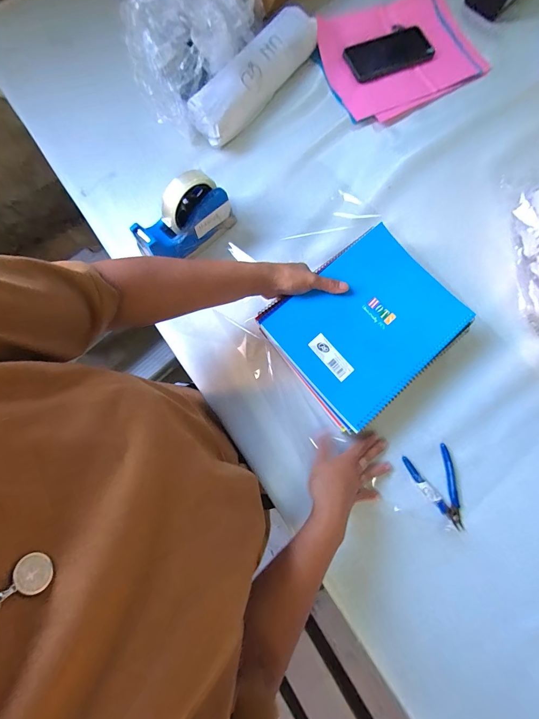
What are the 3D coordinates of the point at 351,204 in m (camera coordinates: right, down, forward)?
(0.147, -0.279, 0.544)

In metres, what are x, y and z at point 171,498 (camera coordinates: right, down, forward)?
(-0.070, 0.099, 0.220)

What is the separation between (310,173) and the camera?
21.86 inches

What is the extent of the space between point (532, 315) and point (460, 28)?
2.044 feet

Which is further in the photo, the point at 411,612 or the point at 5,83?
the point at 5,83

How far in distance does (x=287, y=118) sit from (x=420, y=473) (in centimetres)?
66.0

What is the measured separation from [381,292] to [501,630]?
502 mm

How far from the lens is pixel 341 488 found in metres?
0.391

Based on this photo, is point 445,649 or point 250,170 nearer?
point 445,649

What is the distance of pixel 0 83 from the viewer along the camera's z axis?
739 millimetres

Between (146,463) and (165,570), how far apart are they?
0.068 m

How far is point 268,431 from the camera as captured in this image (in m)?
0.481

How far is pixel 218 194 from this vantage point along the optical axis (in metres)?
0.468

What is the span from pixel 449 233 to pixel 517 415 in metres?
0.328

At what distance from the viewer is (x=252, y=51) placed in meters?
0.535

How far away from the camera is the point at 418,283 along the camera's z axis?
1.508 ft

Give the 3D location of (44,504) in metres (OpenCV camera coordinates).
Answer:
(-0.118, 0.076, 0.163)

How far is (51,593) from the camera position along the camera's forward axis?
5.81 inches

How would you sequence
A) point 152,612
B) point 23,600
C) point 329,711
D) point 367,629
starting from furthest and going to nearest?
point 329,711 → point 367,629 → point 152,612 → point 23,600

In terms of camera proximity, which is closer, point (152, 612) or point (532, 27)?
point (152, 612)

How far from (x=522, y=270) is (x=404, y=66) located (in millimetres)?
463

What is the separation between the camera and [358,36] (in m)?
0.583

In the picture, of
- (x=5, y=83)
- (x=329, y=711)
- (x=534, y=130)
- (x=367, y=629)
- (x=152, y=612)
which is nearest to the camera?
(x=152, y=612)
